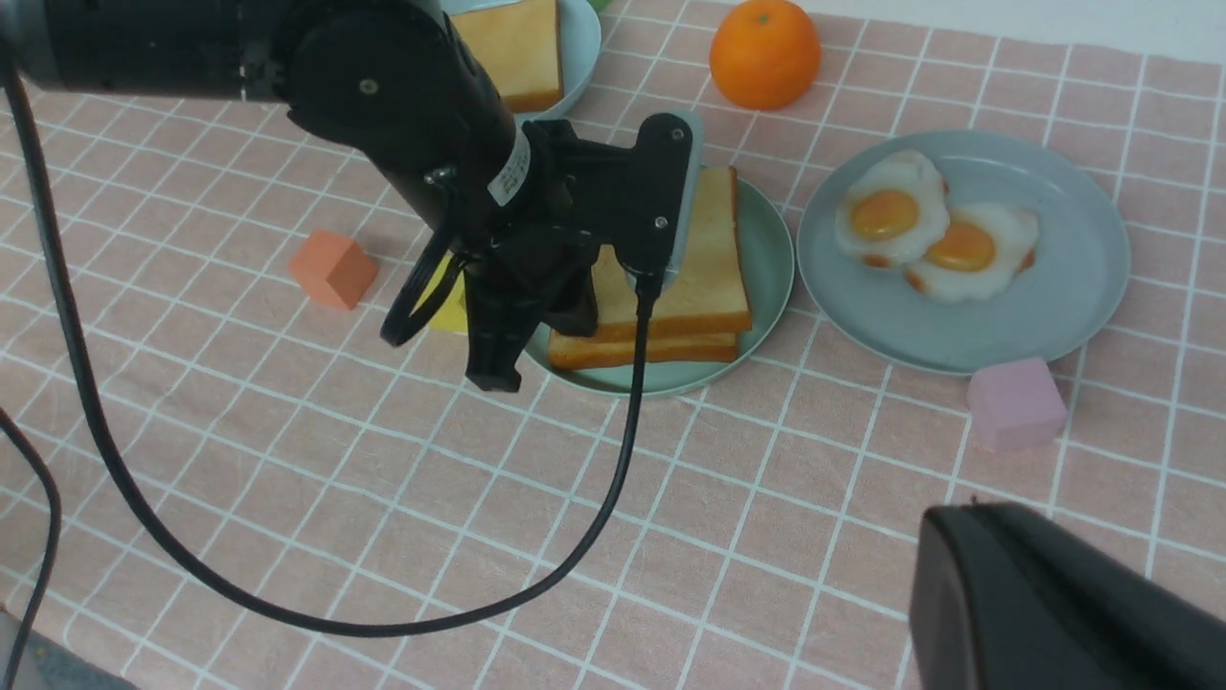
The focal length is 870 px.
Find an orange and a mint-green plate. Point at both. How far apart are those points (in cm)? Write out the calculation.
Orange: pixel (764, 54), depth ~ 59.1 cm
Mint-green plate: pixel (767, 279), depth ~ 54.5 cm
Gap across the image ~ 15.7 cm
Depth gap = 59.1 - 54.5 = 4.6 cm
Straight-line distance = sqrt(gap across the image**2 + depth gap**2) = sqrt(15.7**2 + 4.6**2) = 16.4 cm
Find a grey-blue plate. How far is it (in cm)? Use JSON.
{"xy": [1074, 287], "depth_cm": 50.9}
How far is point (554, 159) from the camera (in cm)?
37.5
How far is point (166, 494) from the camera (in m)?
0.539
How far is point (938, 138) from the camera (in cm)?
57.2
